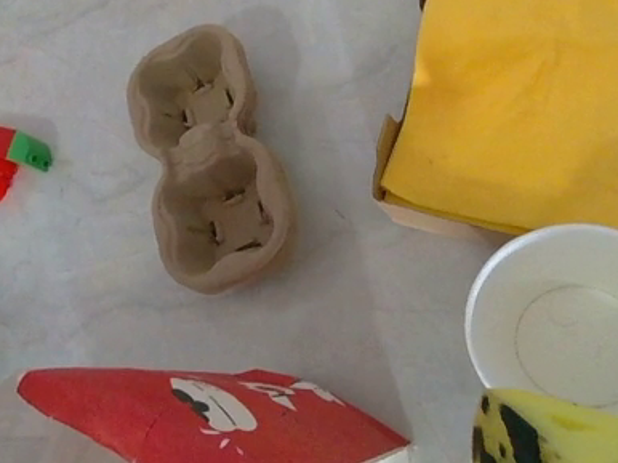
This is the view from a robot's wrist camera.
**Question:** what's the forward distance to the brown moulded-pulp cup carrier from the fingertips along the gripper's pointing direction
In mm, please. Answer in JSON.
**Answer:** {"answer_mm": 381}

